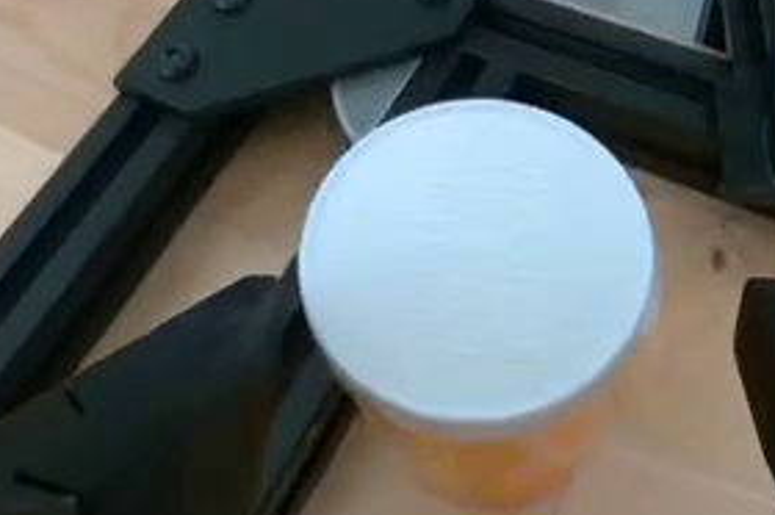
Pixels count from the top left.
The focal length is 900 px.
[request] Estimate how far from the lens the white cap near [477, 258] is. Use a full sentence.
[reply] The range from the camera to the white cap near [477, 258] is 4.5 in.
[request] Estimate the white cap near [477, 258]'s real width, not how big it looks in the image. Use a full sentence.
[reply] To fit around the white cap near [477, 258], the fingers should spread 1.8 in.
